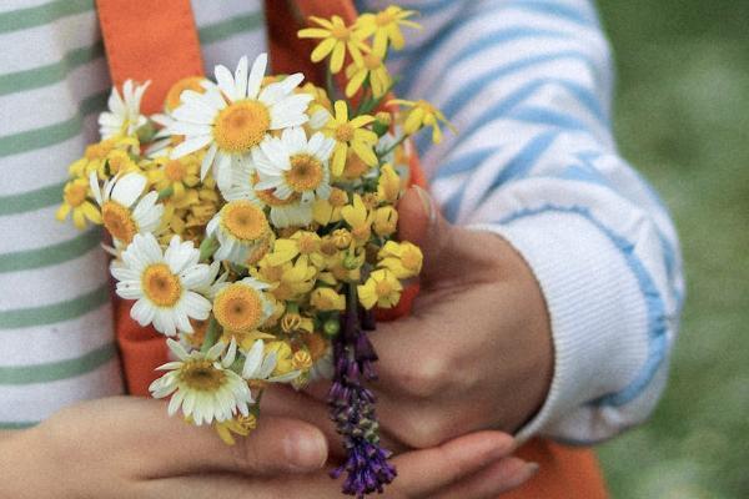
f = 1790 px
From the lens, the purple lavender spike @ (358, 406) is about 0.60 m away.
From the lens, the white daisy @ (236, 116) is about 0.56 m away.
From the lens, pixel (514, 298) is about 0.71 m away.
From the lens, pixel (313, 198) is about 0.56 m away.
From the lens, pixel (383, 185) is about 0.58 m away.
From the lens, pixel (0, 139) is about 0.67 m away.
